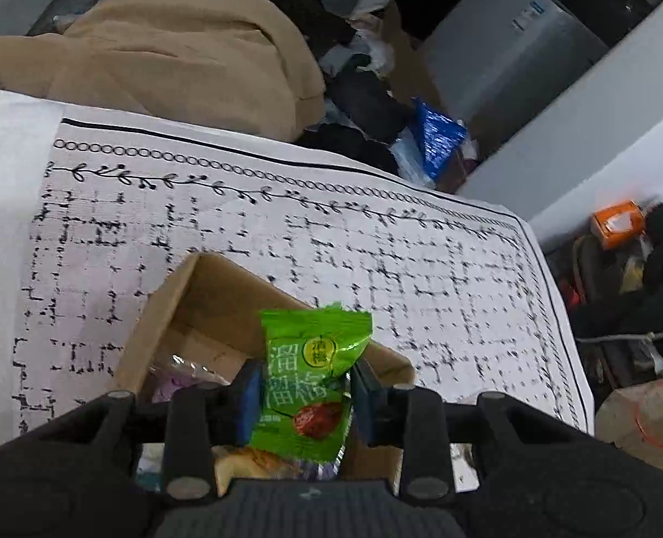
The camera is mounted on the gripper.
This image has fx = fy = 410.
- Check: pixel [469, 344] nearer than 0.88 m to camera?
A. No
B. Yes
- B
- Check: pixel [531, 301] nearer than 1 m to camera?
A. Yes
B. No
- A
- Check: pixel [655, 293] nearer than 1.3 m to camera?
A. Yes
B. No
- A
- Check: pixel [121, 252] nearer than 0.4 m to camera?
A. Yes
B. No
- A
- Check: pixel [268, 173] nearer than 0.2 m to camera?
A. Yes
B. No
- B
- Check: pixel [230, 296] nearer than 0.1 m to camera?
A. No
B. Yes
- A
